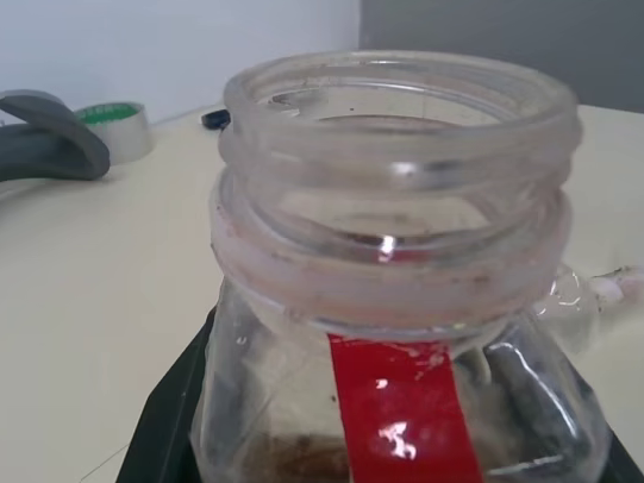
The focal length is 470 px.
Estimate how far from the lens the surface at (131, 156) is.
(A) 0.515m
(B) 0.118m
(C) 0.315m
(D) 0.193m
(A)
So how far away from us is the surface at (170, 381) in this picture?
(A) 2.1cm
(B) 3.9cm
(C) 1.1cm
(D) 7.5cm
(D)
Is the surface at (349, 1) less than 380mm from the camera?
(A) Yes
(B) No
(B)
